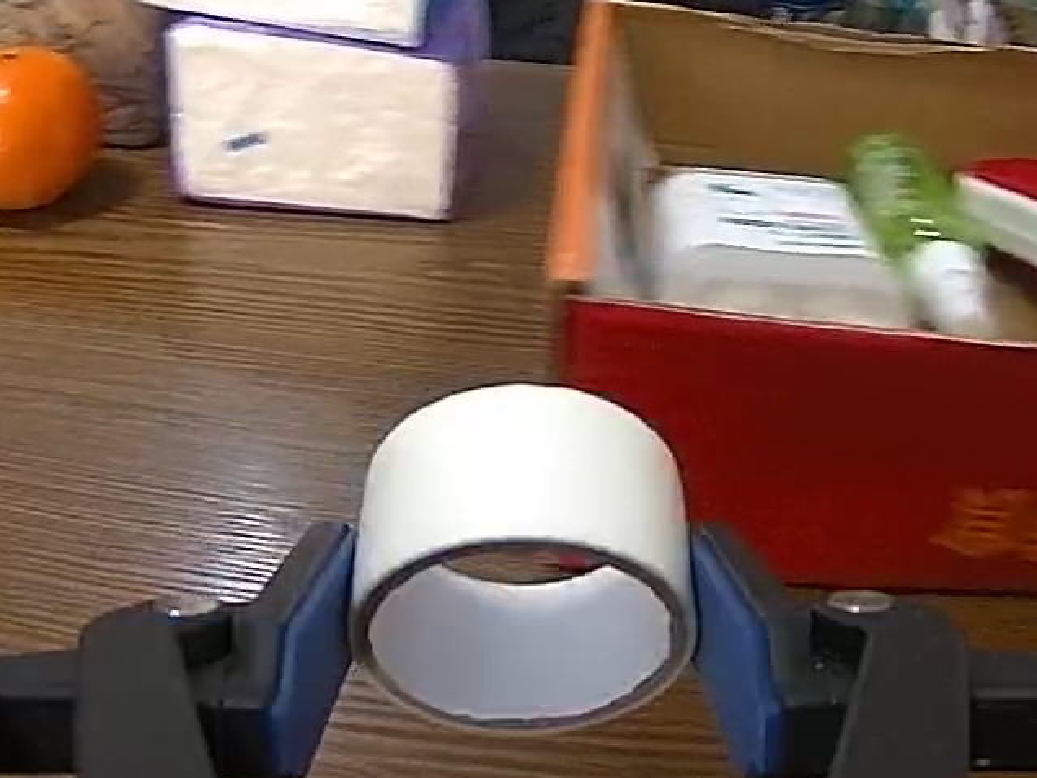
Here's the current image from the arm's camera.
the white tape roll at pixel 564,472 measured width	3.7 centimeters
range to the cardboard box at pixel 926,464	24.1 centimeters
